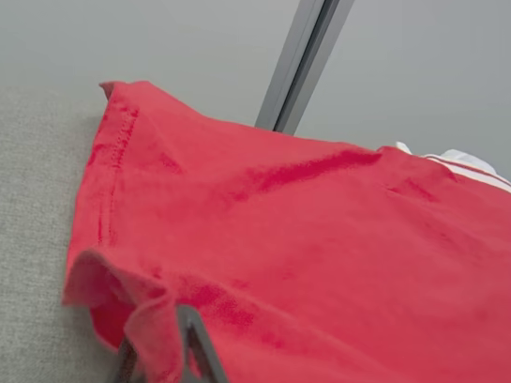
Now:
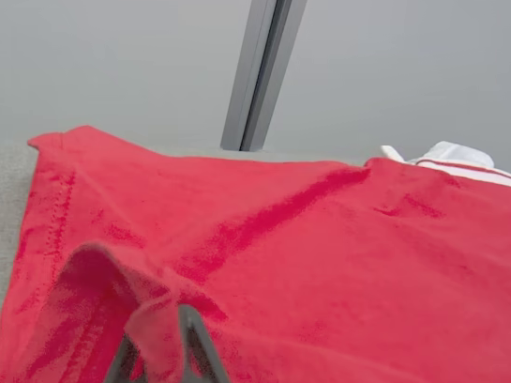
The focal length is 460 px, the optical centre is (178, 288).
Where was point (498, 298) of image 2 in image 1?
[468, 261]
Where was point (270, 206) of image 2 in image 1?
[291, 164]
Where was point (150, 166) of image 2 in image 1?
[195, 120]
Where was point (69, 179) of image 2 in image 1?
[134, 112]
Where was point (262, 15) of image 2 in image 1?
[305, 17]
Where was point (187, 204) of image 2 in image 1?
[222, 152]
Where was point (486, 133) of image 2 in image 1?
[500, 157]
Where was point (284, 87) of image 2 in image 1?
[317, 87]
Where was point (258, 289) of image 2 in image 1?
[272, 220]
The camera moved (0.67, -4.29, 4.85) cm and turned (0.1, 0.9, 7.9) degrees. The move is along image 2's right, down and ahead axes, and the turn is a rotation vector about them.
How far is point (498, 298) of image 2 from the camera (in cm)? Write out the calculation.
In image 1: (468, 261)
Lens distortion: small
Without the rotation = (468, 261) rotated by (-0.1, -0.9, -7.9) degrees = (452, 223)
Shift in y = 223 − 298 = -75 px
Pixels from centre = 223 − 288 = -65 px
Depth = (focal length × move down − pixels from centre × move ahead) ÷ shift = (460 × (-4.29) − (-65) × 4.85) ÷ (-75) = (-1973.4 − (-315.25)) ÷ (-75) = -1658.15 ÷ (-75) = 22.1 cm
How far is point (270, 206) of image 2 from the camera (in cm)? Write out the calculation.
In image 1: (291, 164)
Lens distortion: small
Without the rotation = (291, 164) rotated by (-0.1, -0.9, -7.9) degrees = (265, 151)
Shift in y = 151 − 206 = -55 px
Pixels from centre = 151 − 288 = -137 px
Depth = (focal length × move down − pixels from centre × move ahead) ÷ shift = (460 × (-4.29) − (-137) × 4.85) ÷ (-55) = (-1973.4 − (-664.45)) ÷ (-55) = -1308.95 ÷ (-55) = 23.8 cm
